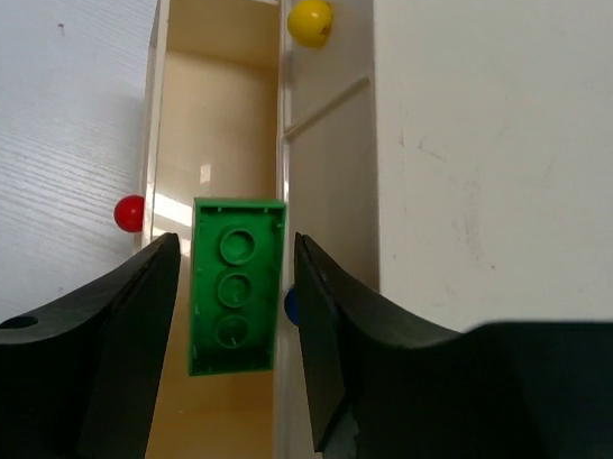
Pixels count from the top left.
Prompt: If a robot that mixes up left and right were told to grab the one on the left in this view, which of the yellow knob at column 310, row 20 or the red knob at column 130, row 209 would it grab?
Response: the yellow knob

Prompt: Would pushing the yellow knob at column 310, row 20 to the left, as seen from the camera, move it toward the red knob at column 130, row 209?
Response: yes

